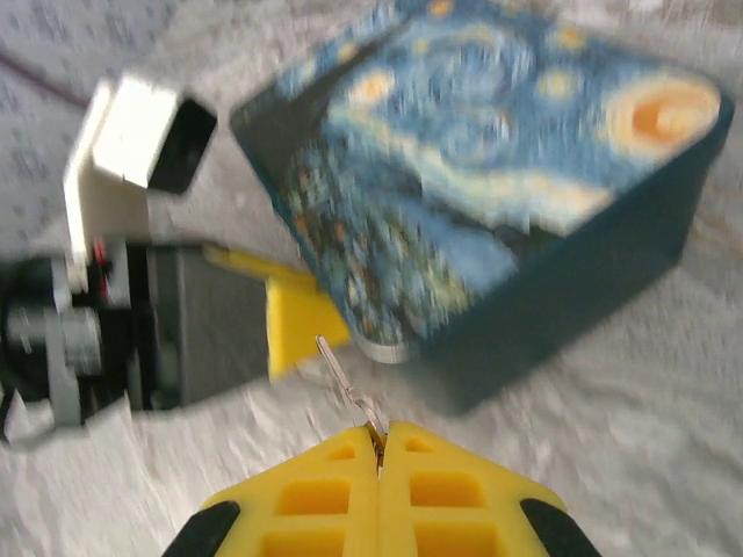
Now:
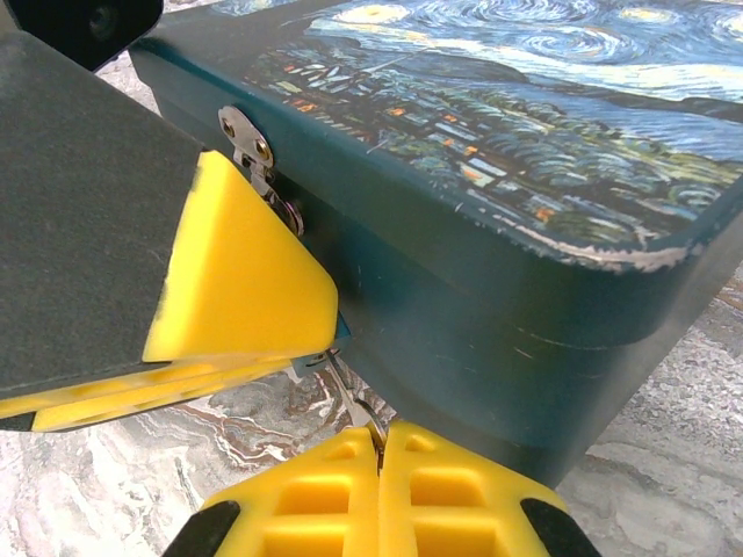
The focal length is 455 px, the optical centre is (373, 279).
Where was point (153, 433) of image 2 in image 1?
[288, 396]
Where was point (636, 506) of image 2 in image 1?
[625, 420]
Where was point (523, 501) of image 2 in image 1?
on the gripper
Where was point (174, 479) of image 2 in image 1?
[307, 426]
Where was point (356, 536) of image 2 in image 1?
on the gripper
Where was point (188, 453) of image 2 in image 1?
[312, 408]
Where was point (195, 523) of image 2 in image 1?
on the gripper
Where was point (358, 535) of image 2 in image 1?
on the gripper
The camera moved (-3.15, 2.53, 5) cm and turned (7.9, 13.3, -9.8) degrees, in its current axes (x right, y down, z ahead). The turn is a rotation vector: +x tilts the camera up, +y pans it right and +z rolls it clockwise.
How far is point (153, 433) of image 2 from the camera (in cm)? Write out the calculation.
Match in image 1: (288, 396)
Lens distortion: small
Without the rotation = (288, 396) rotated by (-7.9, -13.3, 9.8) degrees = (137, 450)
Shift in y = 450 - 433 = 17 px
Pixels from centre = 450 - 279 = 171 px
Depth = (focal length × move down - pixels from centre × move ahead) / shift = (455 × 2.53 - 171 × 5) / 17 = (1151.15 - 855) / 17 = 296.15 / 17 = 17.4 cm
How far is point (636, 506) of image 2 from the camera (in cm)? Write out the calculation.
Match in image 1: (625, 420)
Lens distortion: small
Without the rotation = (625, 420) rotated by (-7.9, -13.3, 9.8) degrees = (480, 508)
Shift in x = 480 - 636 = -156 px
Pixels from centre = 480 - 373 = 107 px
Depth = (focal length × move right - pixels from centre × move ahead) / shift = (455 × (-3.15) - 107 × 5) / (-156) = (-1433.25 - 535) / (-156) = -1968.25 / (-156) = 12.6 cm
